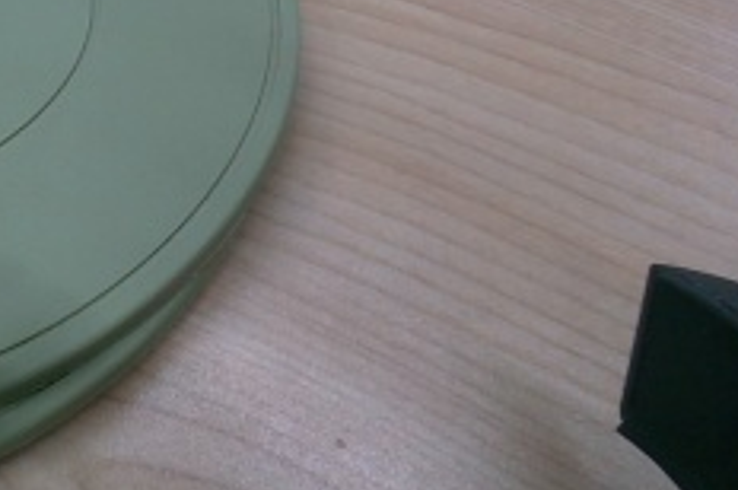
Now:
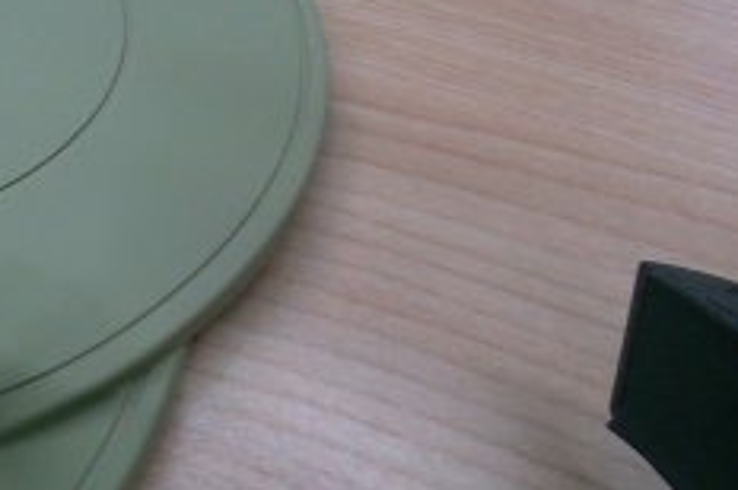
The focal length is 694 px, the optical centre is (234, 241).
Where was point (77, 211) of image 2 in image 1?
[158, 57]
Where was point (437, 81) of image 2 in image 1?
out of view
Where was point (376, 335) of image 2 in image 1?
[418, 204]
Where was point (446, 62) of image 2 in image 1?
out of view
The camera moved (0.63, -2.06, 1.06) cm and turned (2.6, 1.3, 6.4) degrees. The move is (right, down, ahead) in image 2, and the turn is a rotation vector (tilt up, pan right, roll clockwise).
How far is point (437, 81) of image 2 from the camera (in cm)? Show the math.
Match in image 1: out of view, so can't triangulate
Estimated depth ≈ 14.8 cm
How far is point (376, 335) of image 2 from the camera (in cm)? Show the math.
Match in image 1: (418, 204)
Lens distortion: small
With the camera's turn undone = (418, 204) rotated by (-2.6, -1.3, -6.4) degrees = (397, 216)
Disparity in y = 216 - 335 = -119 px
Pixels from centre = 216 - 241 = -25 px
Depth = (focal length · move down - pixels from centre · move ahead) / disparity = (694 · (-2.06) - (-25) · 1.06) / (-119) = (-1429.64 - (-26.5)) / (-119) = -1403.14 / (-119) = 11.8 cm
